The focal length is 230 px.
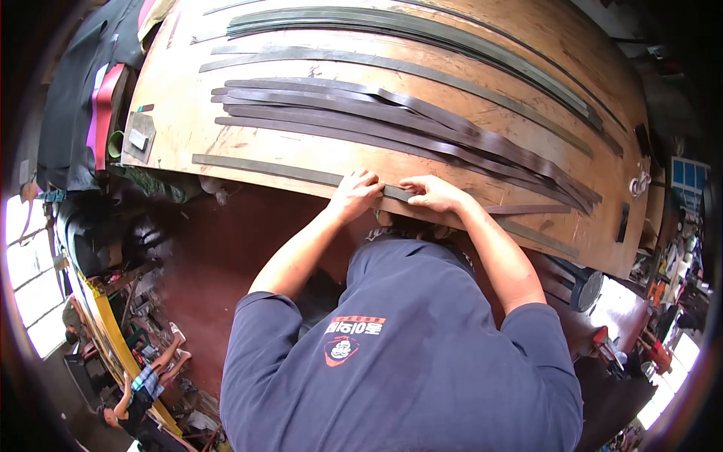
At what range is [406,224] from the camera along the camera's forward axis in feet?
4.56

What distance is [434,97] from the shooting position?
48.6 cm

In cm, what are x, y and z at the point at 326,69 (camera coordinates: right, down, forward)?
(-9.7, -41.4, 48.0)

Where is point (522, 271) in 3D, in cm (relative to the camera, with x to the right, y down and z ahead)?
(26.2, 6.5, 31.7)

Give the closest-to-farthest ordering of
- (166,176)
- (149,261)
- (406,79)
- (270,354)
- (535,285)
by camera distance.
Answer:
(270,354) < (535,285) < (406,79) < (166,176) < (149,261)

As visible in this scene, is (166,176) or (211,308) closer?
(166,176)

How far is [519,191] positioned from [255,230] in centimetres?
165.7

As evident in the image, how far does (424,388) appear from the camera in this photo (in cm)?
17.5

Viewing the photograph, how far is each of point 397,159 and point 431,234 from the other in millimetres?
867

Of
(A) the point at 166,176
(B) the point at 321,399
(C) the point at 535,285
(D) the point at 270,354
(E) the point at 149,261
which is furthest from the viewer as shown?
(E) the point at 149,261

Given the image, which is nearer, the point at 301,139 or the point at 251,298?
the point at 251,298

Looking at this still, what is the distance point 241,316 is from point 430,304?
0.28 meters

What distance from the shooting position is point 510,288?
33.5 cm

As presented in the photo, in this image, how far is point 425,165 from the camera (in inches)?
20.91

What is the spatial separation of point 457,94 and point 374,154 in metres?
0.27

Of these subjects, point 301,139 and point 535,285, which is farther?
point 301,139

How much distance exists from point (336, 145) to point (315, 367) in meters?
0.48

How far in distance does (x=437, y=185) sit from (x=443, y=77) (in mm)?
303

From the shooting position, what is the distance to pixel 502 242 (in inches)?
14.00

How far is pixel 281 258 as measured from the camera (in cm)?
40.0

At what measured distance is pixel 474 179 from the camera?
53.4cm

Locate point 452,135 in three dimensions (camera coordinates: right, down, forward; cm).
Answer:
(20.7, -23.0, 49.1)

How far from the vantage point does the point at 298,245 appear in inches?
16.70
